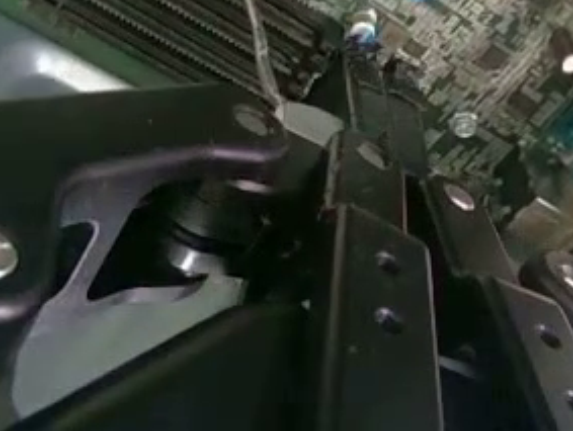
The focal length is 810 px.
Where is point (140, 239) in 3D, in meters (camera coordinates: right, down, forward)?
(-0.019, 0.003, 0.109)

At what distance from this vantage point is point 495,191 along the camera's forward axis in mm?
232

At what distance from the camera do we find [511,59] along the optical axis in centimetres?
20.8

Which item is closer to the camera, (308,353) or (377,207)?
(308,353)

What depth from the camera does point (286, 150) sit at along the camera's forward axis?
0.370 feet

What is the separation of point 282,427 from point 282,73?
0.15 meters

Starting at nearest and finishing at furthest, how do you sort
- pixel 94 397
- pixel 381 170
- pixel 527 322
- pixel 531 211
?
pixel 94 397 → pixel 527 322 → pixel 381 170 → pixel 531 211

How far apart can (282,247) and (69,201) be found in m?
0.04

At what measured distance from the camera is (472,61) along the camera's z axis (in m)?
0.21

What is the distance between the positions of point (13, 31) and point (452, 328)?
0.503 ft

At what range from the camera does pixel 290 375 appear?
8.0 centimetres

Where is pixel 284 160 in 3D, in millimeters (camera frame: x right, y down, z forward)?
(0, -8, 115)

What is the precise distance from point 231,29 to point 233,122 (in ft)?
0.34

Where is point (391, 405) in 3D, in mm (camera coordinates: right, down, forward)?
(9, 17, 72)

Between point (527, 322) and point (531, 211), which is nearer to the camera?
point (527, 322)

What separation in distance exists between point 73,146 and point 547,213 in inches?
5.94

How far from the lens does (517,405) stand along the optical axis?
0.275ft

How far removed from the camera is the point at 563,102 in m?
0.21

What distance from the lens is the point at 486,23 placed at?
20.2 centimetres

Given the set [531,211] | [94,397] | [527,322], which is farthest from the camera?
[531,211]

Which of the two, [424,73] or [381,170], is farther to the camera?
[424,73]

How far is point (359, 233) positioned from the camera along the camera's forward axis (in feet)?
0.31

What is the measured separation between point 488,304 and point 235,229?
1.38 inches
